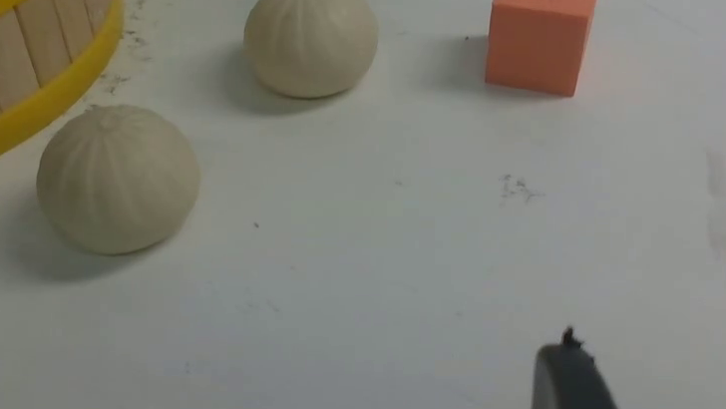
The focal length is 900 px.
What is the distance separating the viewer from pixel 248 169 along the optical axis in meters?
0.320

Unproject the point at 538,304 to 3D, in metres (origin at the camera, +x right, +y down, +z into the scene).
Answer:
(0.052, 0.030, 0.276)

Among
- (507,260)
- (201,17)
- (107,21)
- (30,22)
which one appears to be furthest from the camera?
(201,17)

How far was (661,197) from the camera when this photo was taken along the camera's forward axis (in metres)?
0.306

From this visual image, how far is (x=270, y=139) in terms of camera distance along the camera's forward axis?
33.2cm

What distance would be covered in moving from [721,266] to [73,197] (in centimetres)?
20.0

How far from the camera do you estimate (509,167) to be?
31.8cm

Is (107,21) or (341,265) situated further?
(107,21)

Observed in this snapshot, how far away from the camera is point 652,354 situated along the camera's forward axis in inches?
10.34

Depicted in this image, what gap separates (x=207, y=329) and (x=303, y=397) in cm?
3.8

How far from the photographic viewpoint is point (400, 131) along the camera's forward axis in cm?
33.3

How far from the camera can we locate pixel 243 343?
267mm

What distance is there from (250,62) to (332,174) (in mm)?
60

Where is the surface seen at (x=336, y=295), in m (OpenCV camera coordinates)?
(-0.008, 0.028, 0.279)

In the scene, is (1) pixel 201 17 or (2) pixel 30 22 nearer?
(2) pixel 30 22

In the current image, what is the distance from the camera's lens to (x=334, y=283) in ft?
0.928

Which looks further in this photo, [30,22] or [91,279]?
[30,22]

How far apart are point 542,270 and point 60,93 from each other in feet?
0.620

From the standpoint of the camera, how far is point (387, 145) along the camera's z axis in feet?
1.074

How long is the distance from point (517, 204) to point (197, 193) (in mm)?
106

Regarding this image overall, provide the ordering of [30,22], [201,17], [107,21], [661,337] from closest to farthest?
[661,337] → [30,22] → [107,21] → [201,17]

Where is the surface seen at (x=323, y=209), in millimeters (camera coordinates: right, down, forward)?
(-13, 2, 305)

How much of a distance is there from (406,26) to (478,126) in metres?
0.069
